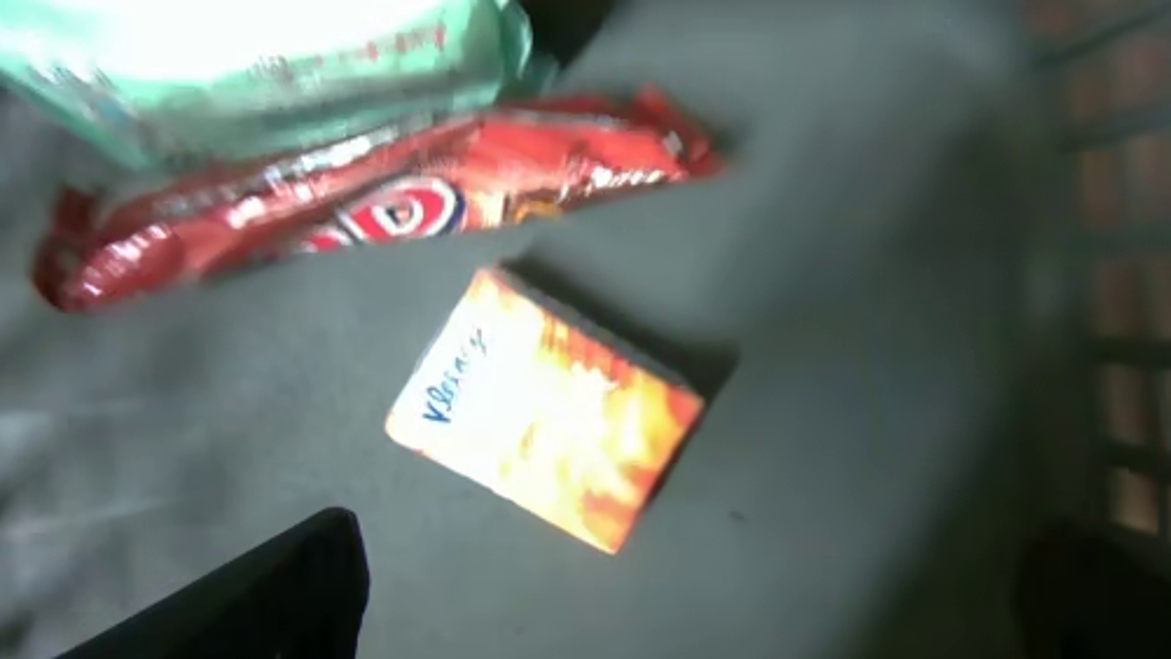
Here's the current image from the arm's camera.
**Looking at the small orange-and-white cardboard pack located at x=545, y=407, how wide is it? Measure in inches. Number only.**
2.8

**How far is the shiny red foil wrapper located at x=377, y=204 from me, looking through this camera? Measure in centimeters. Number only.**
21.1

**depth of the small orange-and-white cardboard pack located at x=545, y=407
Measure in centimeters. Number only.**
20.7

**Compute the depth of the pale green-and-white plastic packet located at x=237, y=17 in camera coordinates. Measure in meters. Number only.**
0.157

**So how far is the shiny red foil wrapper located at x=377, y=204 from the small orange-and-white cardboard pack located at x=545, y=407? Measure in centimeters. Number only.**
7.3

